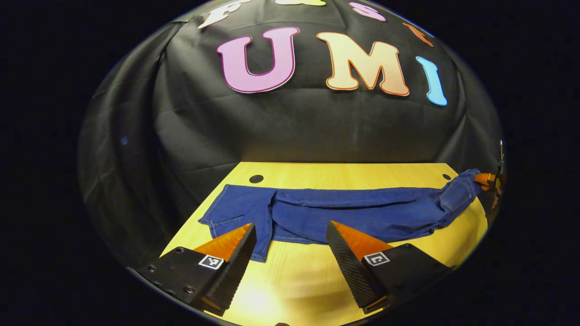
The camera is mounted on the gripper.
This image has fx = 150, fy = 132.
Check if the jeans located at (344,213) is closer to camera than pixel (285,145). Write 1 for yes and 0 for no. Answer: 1
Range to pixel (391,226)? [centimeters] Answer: 23.5 centimeters
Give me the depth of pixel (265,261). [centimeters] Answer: 23.1 centimeters
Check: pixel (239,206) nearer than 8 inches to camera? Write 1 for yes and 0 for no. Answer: 0
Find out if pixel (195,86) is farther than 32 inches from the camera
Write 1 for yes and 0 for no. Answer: 0
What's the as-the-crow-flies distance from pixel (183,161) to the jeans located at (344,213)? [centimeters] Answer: 74.0 centimeters
